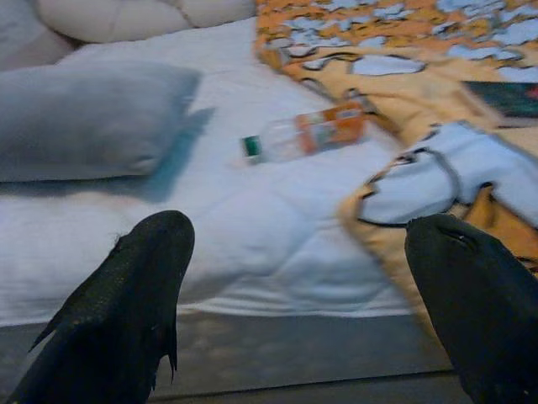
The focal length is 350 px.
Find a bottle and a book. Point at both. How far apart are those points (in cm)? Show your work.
Bottle: pixel (311, 134), depth: about 47.4 cm
Book: pixel (508, 103), depth: about 45.8 cm
Offset in the image plane: about 26.6 cm
Depth offset = 47.4 - 45.8 = 1.6 cm
Straight-line distance = sqrt(offset in the image plane^2 + depth offset^2) = sqrt(26.6^2 + 1.6^2) = 26.6 cm
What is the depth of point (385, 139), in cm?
49.8
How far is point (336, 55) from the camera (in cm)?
65.4
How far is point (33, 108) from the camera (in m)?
0.436
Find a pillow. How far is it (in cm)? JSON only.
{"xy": [87, 121], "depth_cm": 42.6}
